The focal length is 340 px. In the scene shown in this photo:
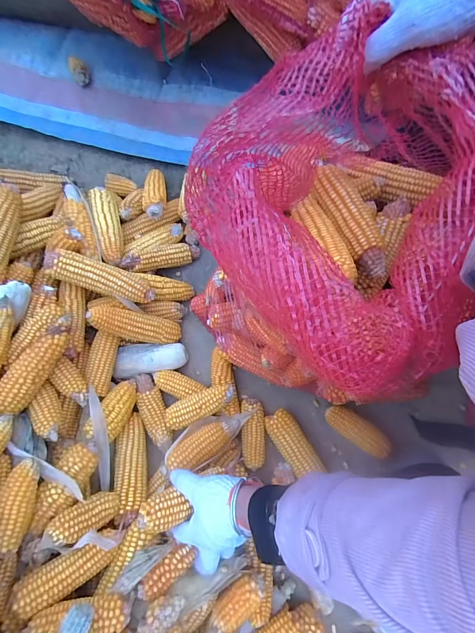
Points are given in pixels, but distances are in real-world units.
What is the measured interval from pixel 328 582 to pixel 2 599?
0.382 metres

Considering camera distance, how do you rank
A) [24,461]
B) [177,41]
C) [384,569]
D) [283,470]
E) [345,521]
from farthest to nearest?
[177,41], [283,470], [24,461], [345,521], [384,569]

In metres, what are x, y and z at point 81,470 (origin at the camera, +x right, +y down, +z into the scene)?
(-0.207, 0.204, 0.457)

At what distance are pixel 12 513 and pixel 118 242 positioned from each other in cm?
42.4

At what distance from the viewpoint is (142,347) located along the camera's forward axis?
0.599 meters

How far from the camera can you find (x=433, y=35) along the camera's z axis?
297 mm

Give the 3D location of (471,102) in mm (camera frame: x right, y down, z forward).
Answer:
(206, -189, 303)

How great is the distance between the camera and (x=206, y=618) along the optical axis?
0.452 meters

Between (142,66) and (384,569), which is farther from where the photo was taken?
(142,66)

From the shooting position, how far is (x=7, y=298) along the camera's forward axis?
1.568 ft

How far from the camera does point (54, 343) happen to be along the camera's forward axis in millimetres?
472

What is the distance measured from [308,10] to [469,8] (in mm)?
381

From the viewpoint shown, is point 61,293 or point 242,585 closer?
point 242,585

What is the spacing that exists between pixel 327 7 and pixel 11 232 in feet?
2.021

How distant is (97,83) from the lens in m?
0.719

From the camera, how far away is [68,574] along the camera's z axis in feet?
1.320

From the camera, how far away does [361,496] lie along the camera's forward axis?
27.9cm

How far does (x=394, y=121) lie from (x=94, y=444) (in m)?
0.569

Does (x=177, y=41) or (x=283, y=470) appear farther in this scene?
(x=177, y=41)

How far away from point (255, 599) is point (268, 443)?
0.211m

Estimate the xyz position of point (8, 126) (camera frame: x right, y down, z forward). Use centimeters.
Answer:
(-44.8, -37.3, 67.4)

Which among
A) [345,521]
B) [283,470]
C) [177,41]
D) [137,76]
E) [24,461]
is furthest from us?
[137,76]

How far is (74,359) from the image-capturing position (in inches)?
21.02
